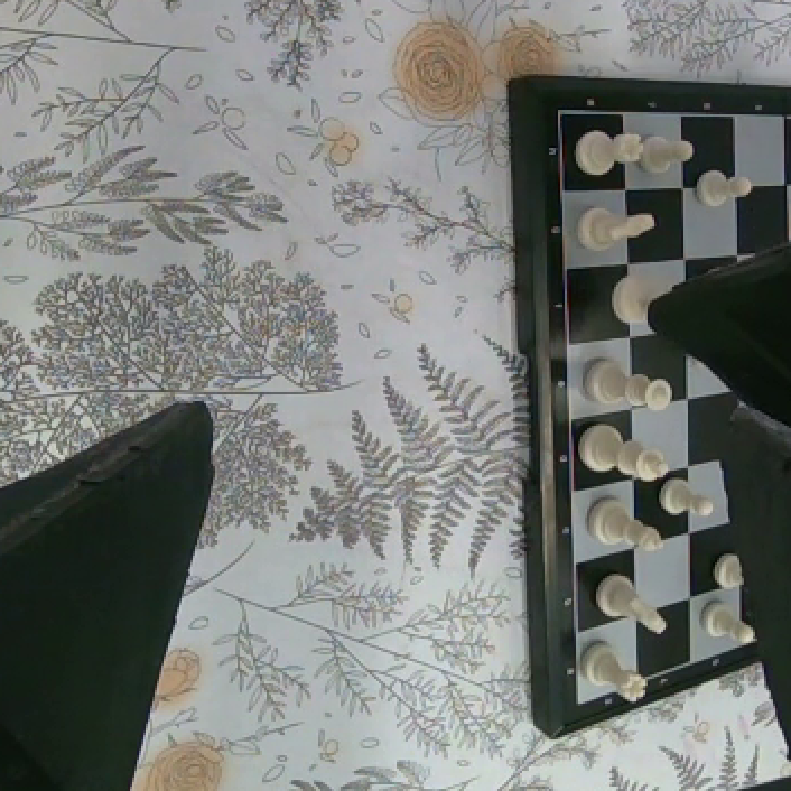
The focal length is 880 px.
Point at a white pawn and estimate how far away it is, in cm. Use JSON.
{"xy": [599, 229], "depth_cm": 35.7}
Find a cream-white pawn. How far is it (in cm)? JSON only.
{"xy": [615, 594], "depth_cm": 37.9}
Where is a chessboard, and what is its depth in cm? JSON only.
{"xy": [675, 628], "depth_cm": 40.3}
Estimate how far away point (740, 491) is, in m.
0.14
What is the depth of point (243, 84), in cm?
31.1
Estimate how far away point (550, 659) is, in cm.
37.3
